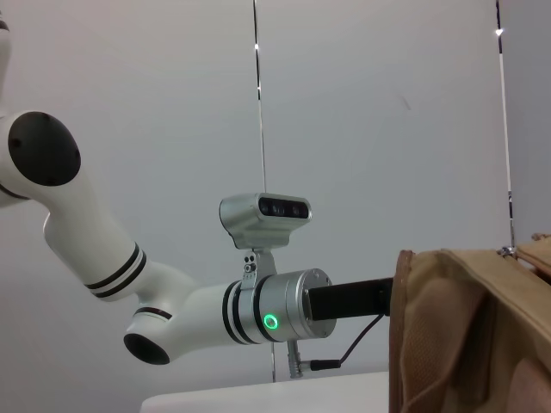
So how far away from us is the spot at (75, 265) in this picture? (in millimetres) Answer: Estimated at 460 millimetres.
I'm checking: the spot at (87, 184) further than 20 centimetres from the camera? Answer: yes
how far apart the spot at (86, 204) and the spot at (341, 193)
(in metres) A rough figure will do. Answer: Estimated: 0.47 metres.
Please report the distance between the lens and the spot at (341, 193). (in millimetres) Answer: Its depth is about 833 millimetres.
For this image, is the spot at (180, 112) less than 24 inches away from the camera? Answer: no
